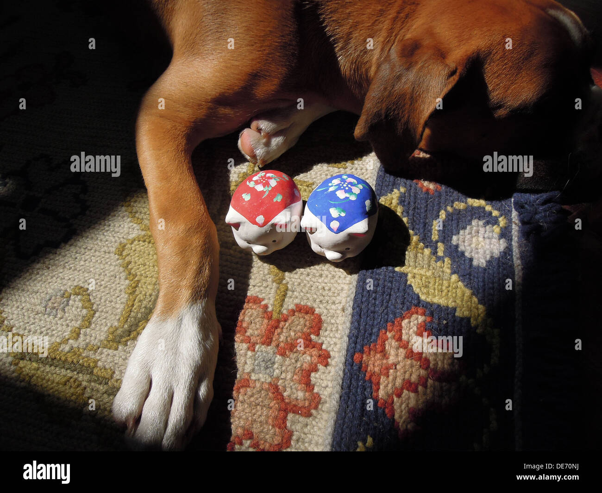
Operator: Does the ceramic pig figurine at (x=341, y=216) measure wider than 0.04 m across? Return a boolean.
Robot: True
